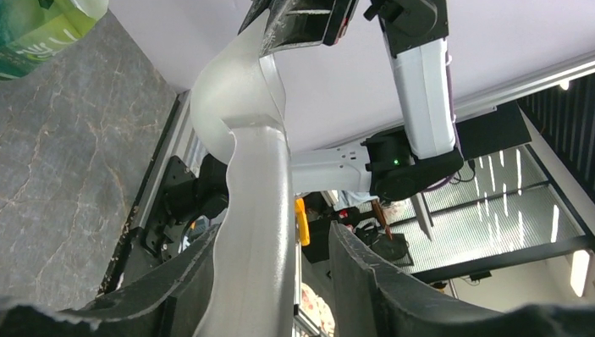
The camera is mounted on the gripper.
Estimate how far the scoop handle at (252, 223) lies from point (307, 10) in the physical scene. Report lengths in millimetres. 177mm.
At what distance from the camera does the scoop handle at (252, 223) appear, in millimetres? 133mm.
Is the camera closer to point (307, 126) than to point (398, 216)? Yes.
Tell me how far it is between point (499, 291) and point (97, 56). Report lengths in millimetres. 4318mm.
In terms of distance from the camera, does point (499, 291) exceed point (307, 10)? Yes.
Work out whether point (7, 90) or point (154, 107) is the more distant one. Point (154, 107).
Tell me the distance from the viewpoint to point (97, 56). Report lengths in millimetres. 567mm.
